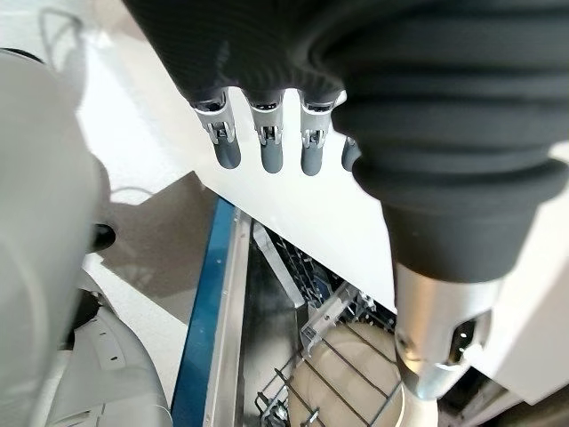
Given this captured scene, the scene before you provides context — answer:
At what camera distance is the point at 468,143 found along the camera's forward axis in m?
0.050

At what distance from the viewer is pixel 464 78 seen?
0.149ft

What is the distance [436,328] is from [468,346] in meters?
0.010

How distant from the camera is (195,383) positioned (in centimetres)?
37.0

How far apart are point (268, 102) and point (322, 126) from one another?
4.0 centimetres

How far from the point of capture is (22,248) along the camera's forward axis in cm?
12.4

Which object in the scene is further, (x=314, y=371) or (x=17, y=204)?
(x=314, y=371)

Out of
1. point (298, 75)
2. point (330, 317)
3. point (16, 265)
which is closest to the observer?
point (298, 75)

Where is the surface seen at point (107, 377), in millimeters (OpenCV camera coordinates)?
(-202, 163, 306)

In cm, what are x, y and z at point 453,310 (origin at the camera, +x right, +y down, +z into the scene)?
(4.2, 2.1, 7.3)

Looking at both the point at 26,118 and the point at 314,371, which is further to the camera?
the point at 314,371

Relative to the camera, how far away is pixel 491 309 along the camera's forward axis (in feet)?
0.246

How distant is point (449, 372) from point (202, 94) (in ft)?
0.419

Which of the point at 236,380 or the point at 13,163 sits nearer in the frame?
the point at 13,163

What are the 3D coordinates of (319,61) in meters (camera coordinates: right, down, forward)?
(0.006, -0.035, 0.059)

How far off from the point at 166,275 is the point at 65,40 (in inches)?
22.49

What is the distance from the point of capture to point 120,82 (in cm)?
58.6

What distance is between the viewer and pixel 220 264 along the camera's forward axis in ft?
1.673

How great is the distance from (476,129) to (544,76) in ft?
0.038

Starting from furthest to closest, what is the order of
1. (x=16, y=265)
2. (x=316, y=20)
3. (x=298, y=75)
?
1. (x=16, y=265)
2. (x=298, y=75)
3. (x=316, y=20)

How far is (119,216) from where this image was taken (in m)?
0.699

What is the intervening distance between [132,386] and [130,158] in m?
0.532

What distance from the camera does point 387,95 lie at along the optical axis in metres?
0.052
